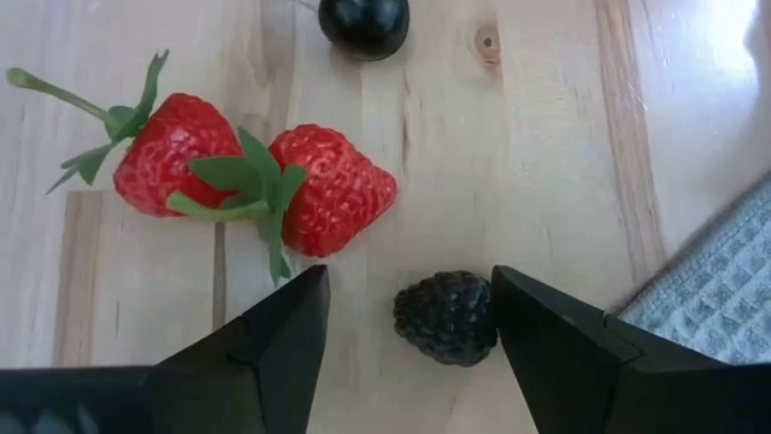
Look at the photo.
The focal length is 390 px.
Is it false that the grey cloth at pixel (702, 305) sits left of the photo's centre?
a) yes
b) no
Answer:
a
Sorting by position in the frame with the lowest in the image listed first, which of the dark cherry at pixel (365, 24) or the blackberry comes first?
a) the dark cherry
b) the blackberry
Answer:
b
